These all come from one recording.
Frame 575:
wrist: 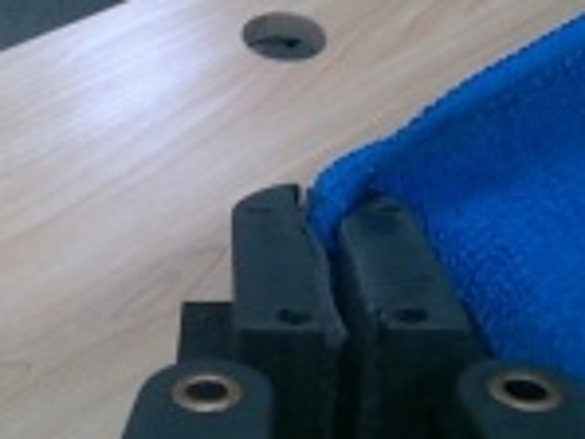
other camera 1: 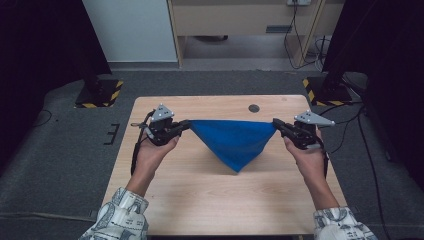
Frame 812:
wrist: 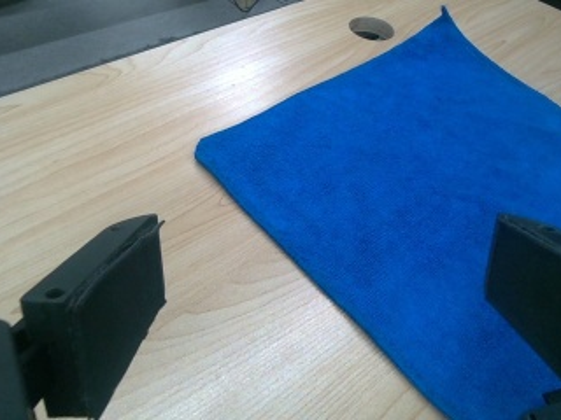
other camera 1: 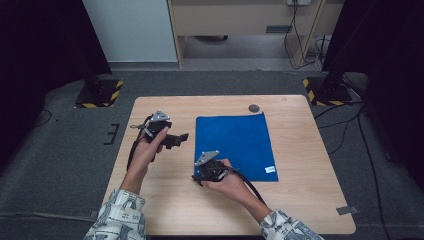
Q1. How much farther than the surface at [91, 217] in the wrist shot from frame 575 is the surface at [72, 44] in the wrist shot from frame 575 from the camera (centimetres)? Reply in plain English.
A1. The front-to-back separation from the surface at [91, 217] in the wrist shot from frame 575 back to the surface at [72, 44] in the wrist shot from frame 575 is 8.9 cm.

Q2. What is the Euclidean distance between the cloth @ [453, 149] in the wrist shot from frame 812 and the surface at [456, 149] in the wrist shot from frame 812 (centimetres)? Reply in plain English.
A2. A string stretched from the cloth @ [453, 149] in the wrist shot from frame 812 to the surface at [456, 149] in the wrist shot from frame 812 would measure 0.3 cm.

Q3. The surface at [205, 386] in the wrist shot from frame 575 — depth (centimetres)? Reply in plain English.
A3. The camera is separated from the surface at [205, 386] in the wrist shot from frame 575 by 7.3 cm.

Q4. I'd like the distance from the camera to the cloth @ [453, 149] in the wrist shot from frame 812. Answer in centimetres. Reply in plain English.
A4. Looking through the camera, the cloth @ [453, 149] in the wrist shot from frame 812 is about 29.9 cm away.

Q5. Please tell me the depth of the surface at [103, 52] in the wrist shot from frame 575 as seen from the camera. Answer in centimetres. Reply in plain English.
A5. The range from the camera to the surface at [103, 52] in the wrist shot from frame 575 is 46.8 cm.

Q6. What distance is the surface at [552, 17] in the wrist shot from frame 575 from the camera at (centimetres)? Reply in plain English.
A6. The distance from the camera to the surface at [552, 17] in the wrist shot from frame 575 is 53.5 cm.

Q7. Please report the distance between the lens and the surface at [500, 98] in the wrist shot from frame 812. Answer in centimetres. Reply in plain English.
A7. The distance from the camera to the surface at [500, 98] in the wrist shot from frame 812 is 34.5 cm.

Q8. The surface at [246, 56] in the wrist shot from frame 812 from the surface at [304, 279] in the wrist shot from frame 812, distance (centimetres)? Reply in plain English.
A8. The surface at [304, 279] in the wrist shot from frame 812 lies at a distance from the surface at [246, 56] in the wrist shot from frame 812 of about 23.0 cm.

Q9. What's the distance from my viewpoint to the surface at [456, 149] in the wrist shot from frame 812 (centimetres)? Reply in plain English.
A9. From where the picture was taken, the surface at [456, 149] in the wrist shot from frame 812 is about 29.9 cm away.

